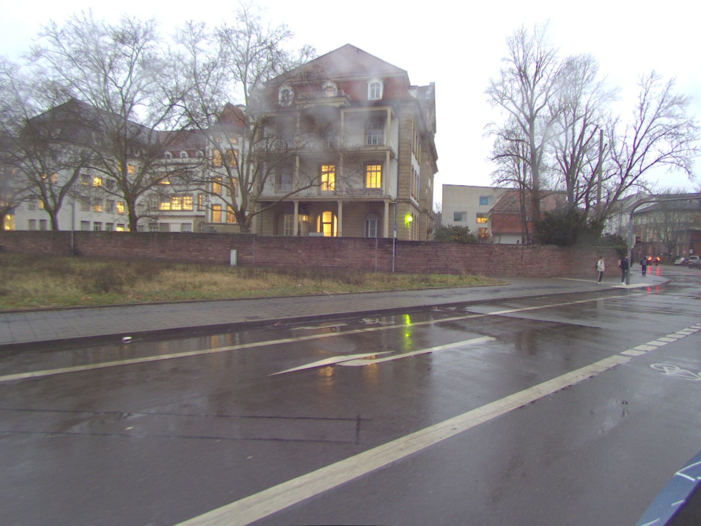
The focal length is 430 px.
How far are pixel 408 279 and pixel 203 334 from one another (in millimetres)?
12433

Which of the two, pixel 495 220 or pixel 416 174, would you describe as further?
pixel 495 220

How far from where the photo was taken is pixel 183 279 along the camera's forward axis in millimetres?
14357

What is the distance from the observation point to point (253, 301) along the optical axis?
11876mm

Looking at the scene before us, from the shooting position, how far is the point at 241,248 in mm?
32460

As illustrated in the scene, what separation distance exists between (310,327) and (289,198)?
3404cm

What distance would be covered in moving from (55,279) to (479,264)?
25.1 metres

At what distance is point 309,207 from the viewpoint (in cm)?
4456

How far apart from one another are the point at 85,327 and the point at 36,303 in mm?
2531

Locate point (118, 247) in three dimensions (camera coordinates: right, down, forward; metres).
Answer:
(-19.68, -1.32, 36.39)

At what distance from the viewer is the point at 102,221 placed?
6628 cm

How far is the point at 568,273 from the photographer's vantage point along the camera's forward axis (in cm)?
3278

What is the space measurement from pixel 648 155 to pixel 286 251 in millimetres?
27410

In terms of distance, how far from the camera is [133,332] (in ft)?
25.5

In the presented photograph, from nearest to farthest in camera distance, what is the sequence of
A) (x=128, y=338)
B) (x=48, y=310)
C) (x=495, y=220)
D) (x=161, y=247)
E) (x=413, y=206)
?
(x=128, y=338)
(x=48, y=310)
(x=161, y=247)
(x=413, y=206)
(x=495, y=220)

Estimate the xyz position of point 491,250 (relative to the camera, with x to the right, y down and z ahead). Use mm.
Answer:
(9829, -873, 30457)

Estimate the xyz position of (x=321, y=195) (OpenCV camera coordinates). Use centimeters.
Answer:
(-272, -612, 4102)

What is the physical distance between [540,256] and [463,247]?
6090mm

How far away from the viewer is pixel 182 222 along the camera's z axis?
74.0 metres

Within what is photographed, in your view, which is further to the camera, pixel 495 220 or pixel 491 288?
pixel 495 220

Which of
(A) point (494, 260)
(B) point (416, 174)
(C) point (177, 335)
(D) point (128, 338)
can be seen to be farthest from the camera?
(B) point (416, 174)

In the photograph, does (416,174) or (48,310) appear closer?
(48,310)

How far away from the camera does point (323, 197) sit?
41.1m
